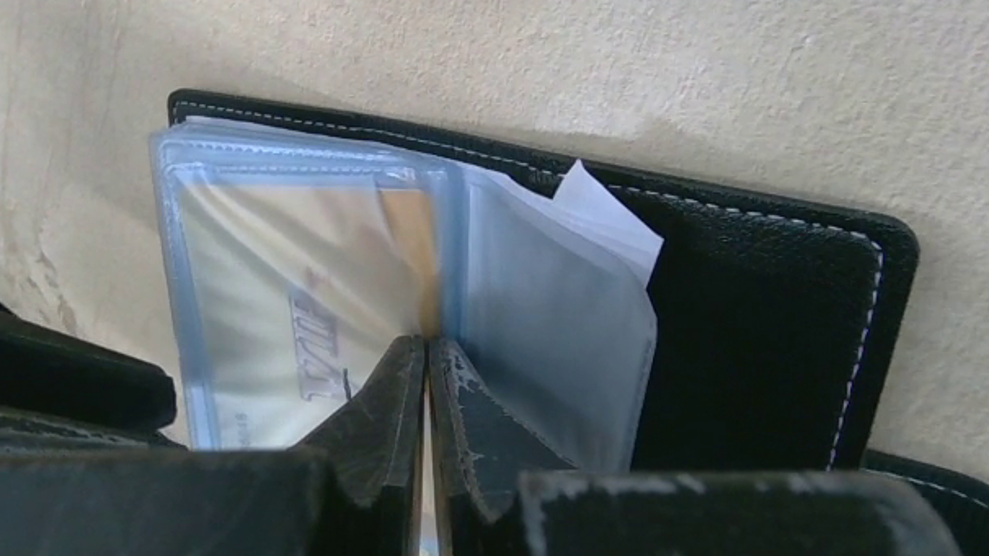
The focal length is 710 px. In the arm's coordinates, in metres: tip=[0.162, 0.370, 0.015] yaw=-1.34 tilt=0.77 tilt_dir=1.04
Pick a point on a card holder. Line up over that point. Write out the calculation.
Card holder: pixel (779, 287)
Where the gripper would land: (450, 345)
Gap right in the picture ≈ 0.062 m
Gap up in the picture ≈ 0.030 m
Picture right, in the arm's axes = (cos(yaw), sin(yaw)) = (cos(-1.34), sin(-1.34)) = (0.229, -0.973)
Picture up, in the arm's axes = (-sin(yaw), cos(yaw)) = (0.973, 0.229)
Move = gap right × picture right + gap up × picture up = 0.062 × (0.229, -0.973) + 0.030 × (0.973, 0.229) = (0.043, -0.053) m
Goal = tip + move = (0.162, 0.370) + (0.043, -0.053) = (0.205, 0.317) m
Distance to move = √(0.043² + (-0.053)²) = 0.068 m
Lined up already (within 0.02 m)? 0.068 ≥ 0.02, so no
